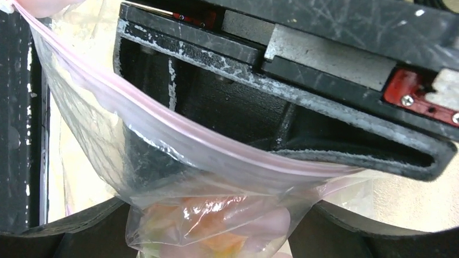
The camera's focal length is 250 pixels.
fingertips to the bag at (221,196) under 0.9 inches?
A) No
B) Yes
A
